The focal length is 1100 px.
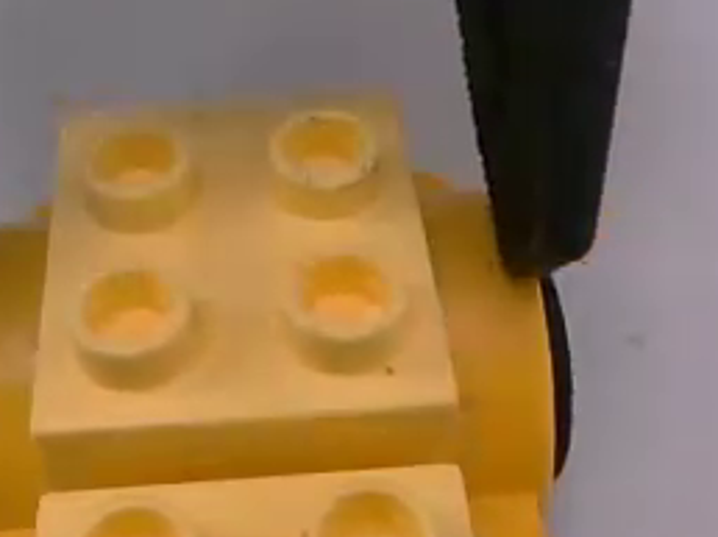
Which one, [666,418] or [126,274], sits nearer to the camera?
[126,274]

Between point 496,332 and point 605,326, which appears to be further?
point 605,326

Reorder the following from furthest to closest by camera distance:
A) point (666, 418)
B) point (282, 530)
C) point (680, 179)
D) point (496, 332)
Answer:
point (680, 179)
point (666, 418)
point (496, 332)
point (282, 530)

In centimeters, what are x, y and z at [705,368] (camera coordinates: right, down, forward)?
(4.1, 1.2, 13.4)

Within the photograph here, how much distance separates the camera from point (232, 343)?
8.4cm

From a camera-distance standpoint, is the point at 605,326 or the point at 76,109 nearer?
the point at 605,326

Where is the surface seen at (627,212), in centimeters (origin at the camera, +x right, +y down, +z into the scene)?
(3.6, -0.7, 15.0)

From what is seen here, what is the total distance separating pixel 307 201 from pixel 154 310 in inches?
0.63

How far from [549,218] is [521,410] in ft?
0.060

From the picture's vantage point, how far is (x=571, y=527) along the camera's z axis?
0.121m

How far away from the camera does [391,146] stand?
0.098 m

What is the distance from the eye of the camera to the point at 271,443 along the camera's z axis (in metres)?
0.081

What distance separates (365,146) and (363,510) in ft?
0.105

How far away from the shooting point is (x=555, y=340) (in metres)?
0.108

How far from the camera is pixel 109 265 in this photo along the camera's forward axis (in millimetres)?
85

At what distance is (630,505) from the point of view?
123 millimetres

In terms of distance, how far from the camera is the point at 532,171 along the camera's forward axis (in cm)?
9.2

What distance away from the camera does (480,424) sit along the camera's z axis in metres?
0.099

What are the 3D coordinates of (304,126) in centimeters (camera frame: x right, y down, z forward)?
(-0.5, -1.2, 9.5)

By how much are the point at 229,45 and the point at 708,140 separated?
72 mm

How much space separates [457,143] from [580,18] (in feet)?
0.228

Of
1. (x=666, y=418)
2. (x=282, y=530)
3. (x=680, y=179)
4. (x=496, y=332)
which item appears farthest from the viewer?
(x=680, y=179)
